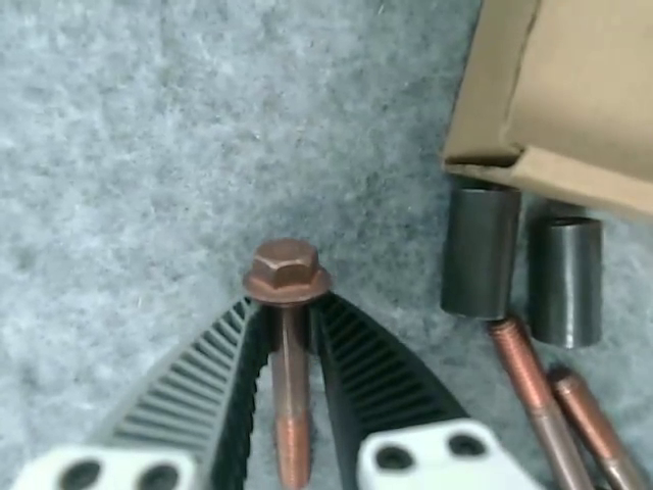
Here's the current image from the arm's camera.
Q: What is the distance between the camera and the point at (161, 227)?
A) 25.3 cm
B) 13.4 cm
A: B
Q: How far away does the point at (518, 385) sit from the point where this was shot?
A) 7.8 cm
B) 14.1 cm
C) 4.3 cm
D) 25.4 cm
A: B
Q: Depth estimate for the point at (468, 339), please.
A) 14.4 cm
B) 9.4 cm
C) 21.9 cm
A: A
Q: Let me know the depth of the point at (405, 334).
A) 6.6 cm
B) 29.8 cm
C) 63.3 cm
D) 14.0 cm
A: D
